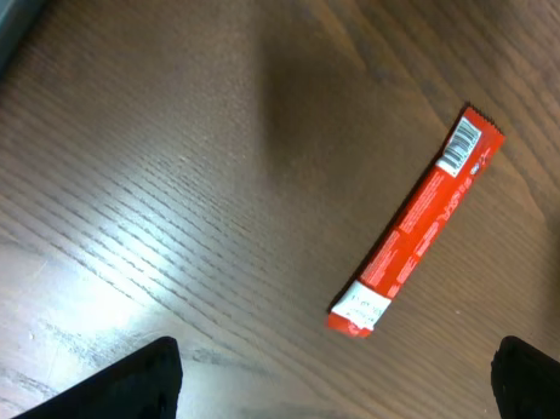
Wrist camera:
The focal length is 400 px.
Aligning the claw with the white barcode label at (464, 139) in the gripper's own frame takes 0.079 m to the right and 0.012 m up.
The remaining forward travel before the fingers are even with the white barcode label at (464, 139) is 0.157 m.
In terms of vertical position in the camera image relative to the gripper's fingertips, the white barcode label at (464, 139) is further up.
